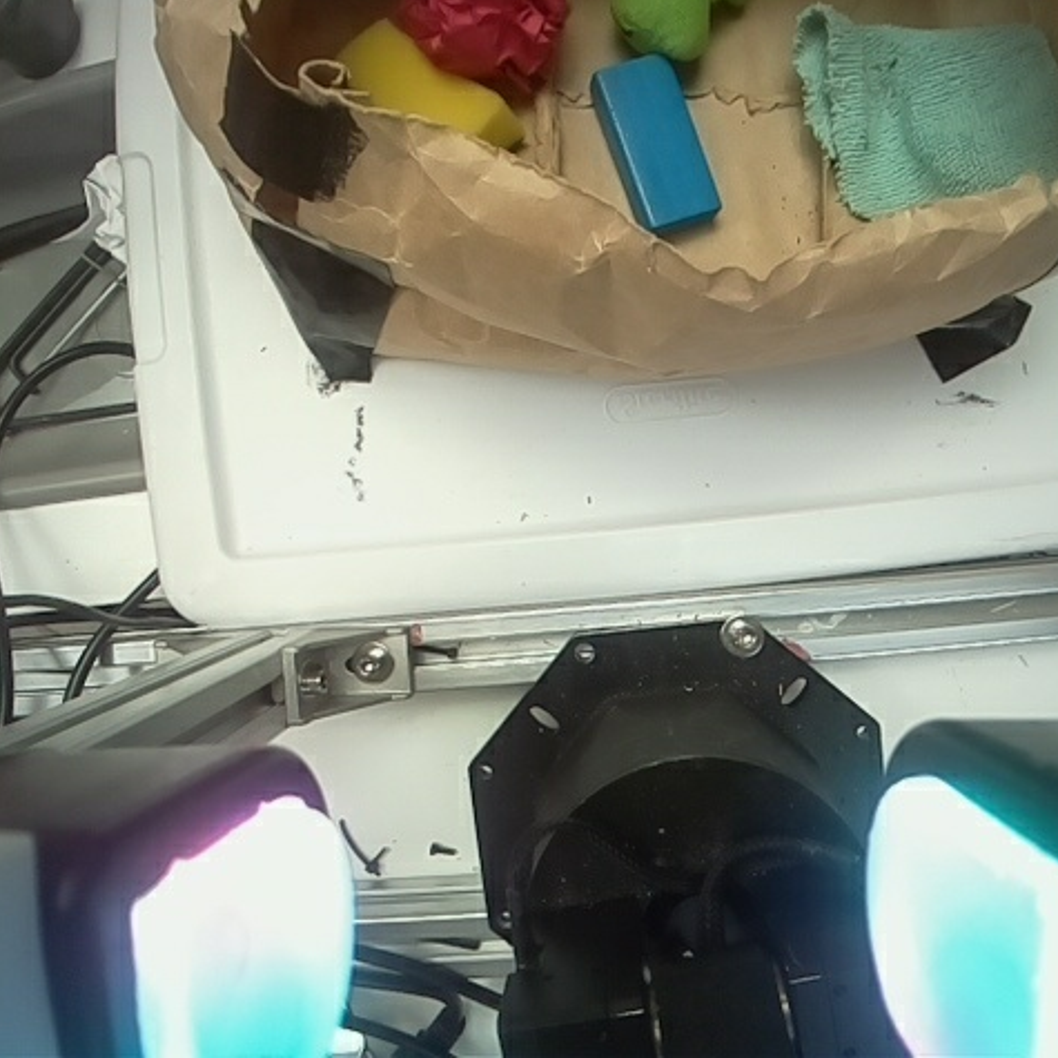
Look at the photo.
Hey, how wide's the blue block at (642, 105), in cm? Around 3.3 cm across.
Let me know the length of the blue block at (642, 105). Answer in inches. It's about 2.6 in long.
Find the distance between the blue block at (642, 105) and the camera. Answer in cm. The blue block at (642, 105) sits about 27.7 cm away.
